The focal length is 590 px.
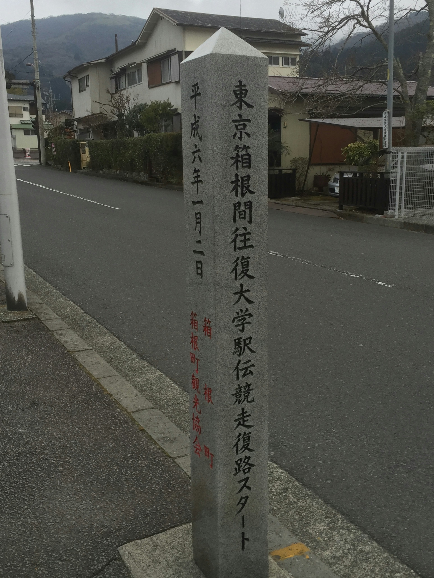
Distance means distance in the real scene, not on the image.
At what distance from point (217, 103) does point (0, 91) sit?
4418 mm

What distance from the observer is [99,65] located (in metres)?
39.1

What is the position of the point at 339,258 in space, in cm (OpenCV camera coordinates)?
(196, -49, 941)

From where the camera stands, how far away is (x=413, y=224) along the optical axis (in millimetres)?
13048

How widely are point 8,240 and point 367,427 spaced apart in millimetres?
4002

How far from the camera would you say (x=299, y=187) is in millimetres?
21316

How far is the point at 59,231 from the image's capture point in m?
12.3

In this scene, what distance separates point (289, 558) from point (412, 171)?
1248 centimetres

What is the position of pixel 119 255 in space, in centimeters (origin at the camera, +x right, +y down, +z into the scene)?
(-160, -55, 970)

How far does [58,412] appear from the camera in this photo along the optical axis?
13.4 feet

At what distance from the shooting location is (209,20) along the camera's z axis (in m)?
30.6

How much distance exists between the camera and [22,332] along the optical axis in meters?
5.78

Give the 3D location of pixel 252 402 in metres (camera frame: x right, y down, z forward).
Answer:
(0.14, 0.43, 2.28)

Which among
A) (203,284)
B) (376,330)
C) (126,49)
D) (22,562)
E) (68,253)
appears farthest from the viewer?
(126,49)

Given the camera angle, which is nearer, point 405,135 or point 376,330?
point 376,330

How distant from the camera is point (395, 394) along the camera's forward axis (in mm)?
4276

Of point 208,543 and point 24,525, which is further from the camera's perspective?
point 24,525

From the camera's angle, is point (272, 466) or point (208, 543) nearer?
point (208, 543)

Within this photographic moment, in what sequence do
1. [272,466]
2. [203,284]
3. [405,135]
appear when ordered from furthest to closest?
[405,135] → [272,466] → [203,284]

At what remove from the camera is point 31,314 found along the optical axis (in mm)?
6231

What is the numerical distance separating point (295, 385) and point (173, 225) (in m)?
9.13

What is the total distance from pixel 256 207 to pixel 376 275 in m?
6.38

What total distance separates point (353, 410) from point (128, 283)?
4.43m
